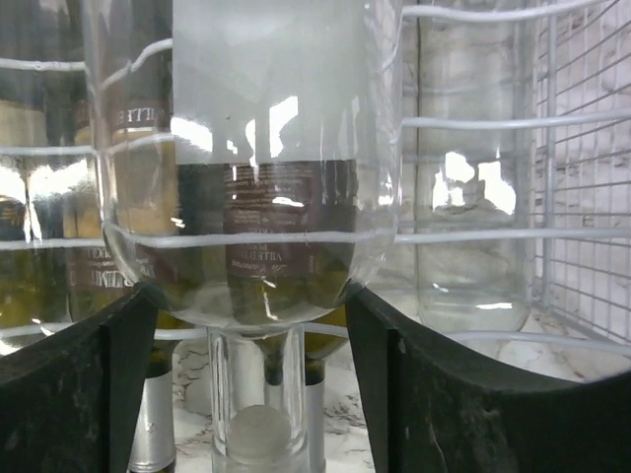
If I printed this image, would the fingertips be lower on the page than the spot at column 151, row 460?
No.
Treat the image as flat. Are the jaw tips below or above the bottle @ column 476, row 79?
In the image, the jaw tips are below the bottle @ column 476, row 79.
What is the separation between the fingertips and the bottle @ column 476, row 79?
That's about 206 mm.
